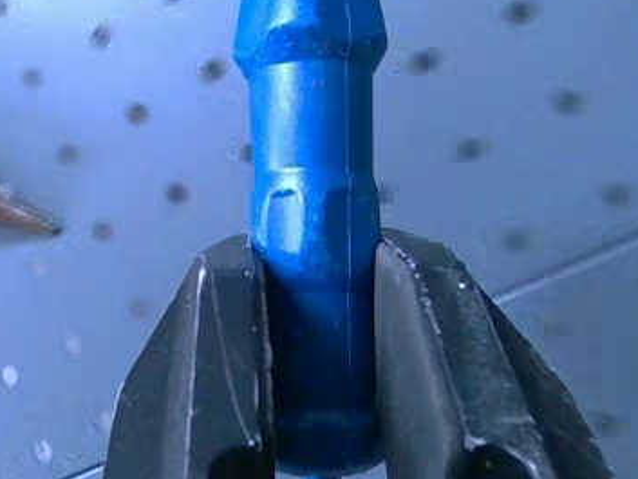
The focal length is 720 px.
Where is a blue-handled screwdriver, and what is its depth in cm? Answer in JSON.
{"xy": [311, 102], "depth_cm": 9.6}
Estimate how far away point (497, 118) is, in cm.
17.9
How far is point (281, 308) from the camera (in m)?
0.090
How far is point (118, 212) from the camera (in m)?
0.207
